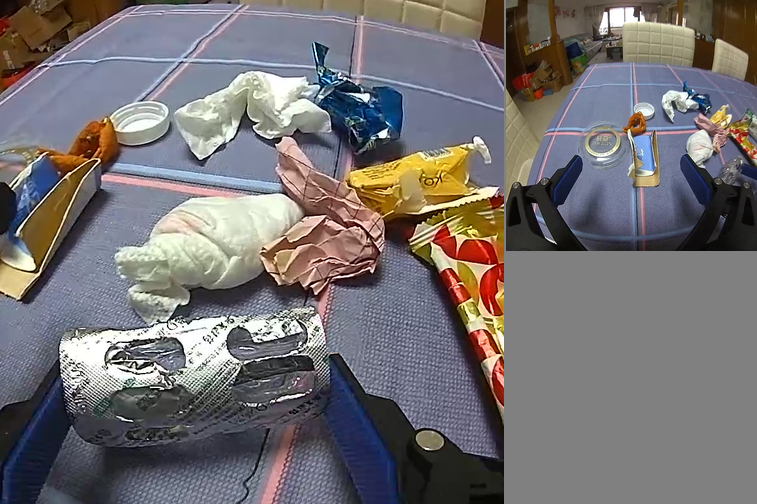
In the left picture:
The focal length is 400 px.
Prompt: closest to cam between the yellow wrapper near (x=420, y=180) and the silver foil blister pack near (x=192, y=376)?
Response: silver foil blister pack

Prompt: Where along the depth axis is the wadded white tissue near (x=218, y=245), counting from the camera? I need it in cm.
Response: 15.2

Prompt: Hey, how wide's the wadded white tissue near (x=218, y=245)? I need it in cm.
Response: 4.2

